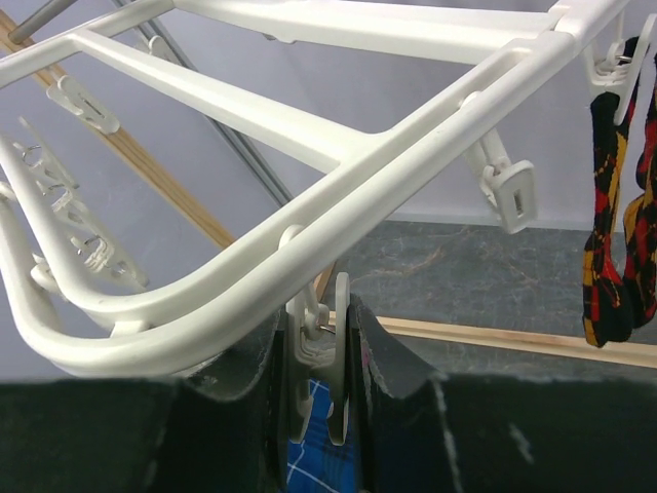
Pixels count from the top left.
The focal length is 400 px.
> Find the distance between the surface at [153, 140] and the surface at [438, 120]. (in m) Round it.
0.69 m
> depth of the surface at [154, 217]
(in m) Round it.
0.72 m
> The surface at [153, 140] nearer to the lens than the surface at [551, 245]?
No
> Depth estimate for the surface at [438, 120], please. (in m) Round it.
0.12 m
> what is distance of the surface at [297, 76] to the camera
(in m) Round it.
0.64 m
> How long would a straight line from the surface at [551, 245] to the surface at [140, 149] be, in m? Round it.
0.58 m
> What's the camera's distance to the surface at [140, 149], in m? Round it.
0.46 m
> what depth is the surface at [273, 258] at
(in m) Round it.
0.10 m
